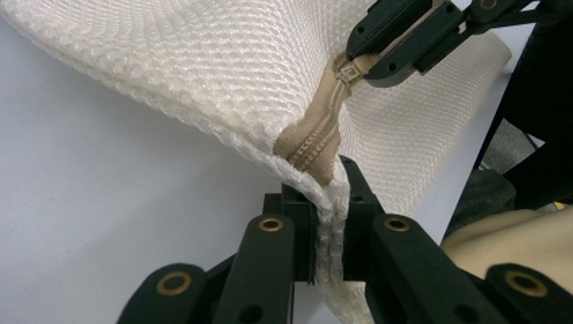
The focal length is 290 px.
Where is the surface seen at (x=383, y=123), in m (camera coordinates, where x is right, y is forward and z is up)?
(0.047, 0.142, 0.019)

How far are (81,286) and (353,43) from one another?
118mm

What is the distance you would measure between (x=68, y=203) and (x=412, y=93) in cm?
16.2

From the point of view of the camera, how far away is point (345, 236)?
73mm

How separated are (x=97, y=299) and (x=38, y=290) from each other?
1.5 centimetres

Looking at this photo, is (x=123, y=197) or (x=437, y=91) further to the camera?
(x=437, y=91)

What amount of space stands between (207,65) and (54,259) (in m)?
0.073

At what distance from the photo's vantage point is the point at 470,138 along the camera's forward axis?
7.34 inches

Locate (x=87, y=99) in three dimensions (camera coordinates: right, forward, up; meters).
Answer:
(-0.075, 0.110, 0.024)

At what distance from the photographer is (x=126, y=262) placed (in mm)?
91

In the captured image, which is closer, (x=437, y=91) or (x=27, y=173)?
(x=27, y=173)

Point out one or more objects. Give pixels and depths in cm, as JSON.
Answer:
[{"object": "zipper", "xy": [318, 145], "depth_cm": 7.6}]

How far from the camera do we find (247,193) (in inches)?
4.58

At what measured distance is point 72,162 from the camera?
99 mm

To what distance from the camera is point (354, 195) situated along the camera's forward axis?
0.247 feet

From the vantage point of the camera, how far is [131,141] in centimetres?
10.9

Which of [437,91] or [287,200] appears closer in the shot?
[287,200]

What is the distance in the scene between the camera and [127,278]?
8.9 centimetres
